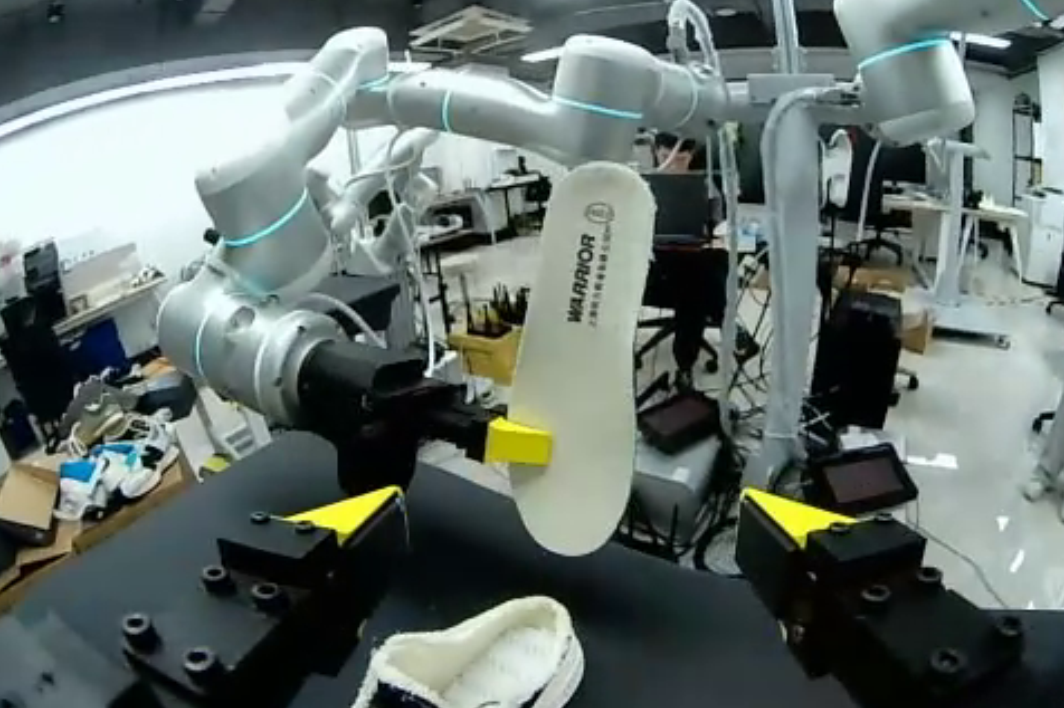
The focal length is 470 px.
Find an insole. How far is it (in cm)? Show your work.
Position in the image: (573, 391)
Edge pixels: (520, 353), (631, 363)
Apparent size = sqrt((631 - 520)^2 + (363 - 353)^2) = 111 px
True size ≈ 6.9 cm
Depth = focal length * true size / apparent size = 470 * 6.9 / 111 = 29.2 cm
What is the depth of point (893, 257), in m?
4.124
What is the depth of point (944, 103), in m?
0.331
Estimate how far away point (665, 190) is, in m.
1.501
